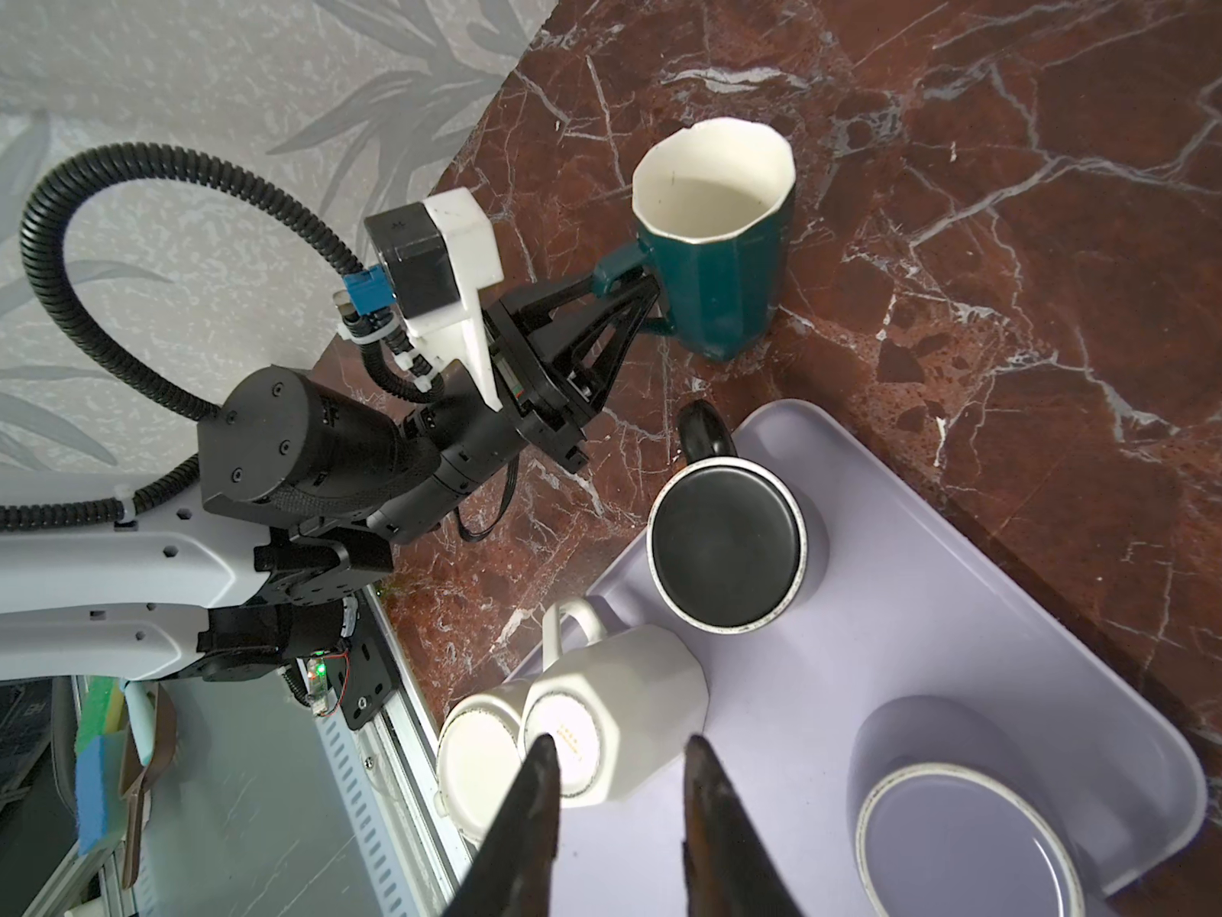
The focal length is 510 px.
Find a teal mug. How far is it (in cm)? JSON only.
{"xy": [717, 262], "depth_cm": 26.0}
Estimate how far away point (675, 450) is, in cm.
37.5
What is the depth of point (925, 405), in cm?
30.5
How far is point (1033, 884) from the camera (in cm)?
18.9
